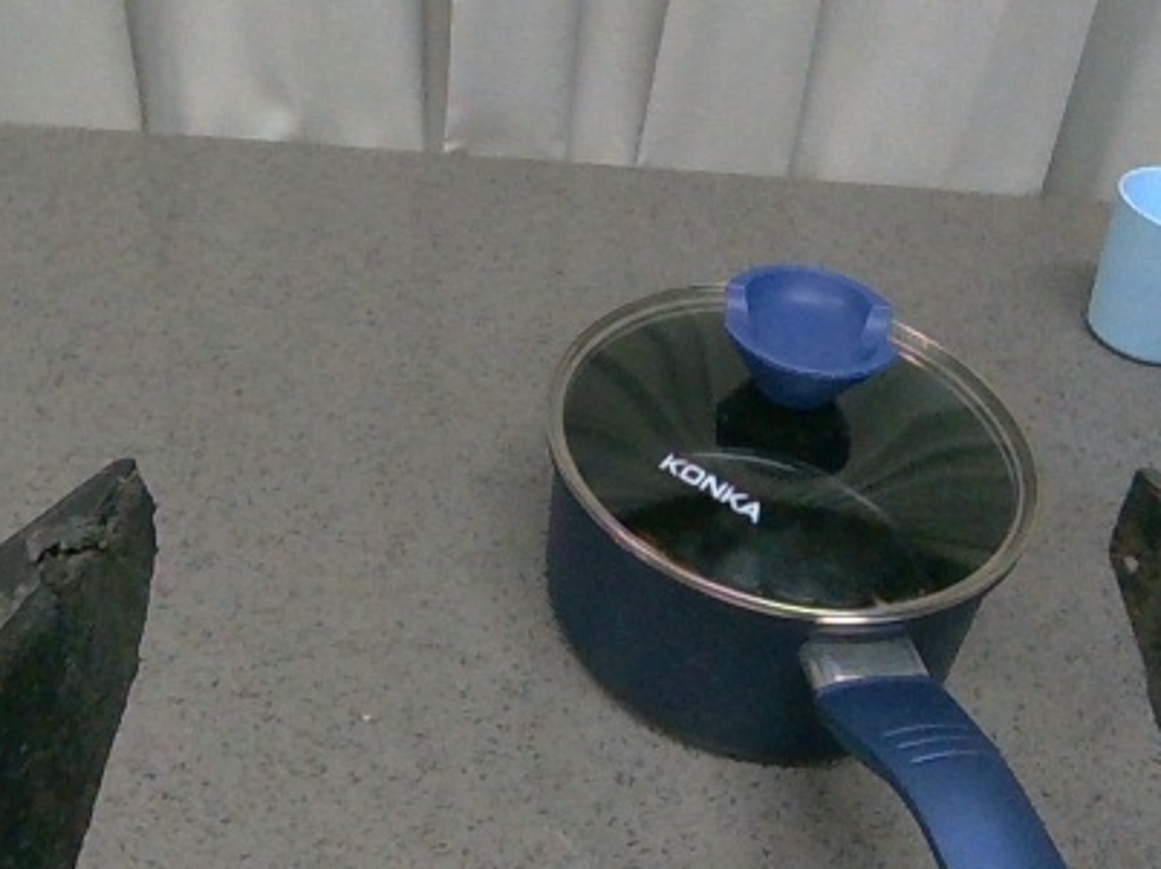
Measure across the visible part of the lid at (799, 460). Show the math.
True span: about 16.0 cm
Opposite edges: (553, 411), (1032, 508)
Span in the image = sqrt((1032 - 553)^2 + (508 - 411)^2) = 489 px
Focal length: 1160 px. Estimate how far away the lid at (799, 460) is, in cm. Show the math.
Distance from the camera = focal length * true span / span in the image = 1160 * 16.0 / 489 = 38.0 cm
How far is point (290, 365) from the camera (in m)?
0.55
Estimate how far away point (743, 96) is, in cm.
70.9
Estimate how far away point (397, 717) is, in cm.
39.1
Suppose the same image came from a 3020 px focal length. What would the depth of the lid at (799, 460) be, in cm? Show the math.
Distance from the camera = focal length * true span / span in the image = 3020 * 16.0 / 489 = 98.8 cm
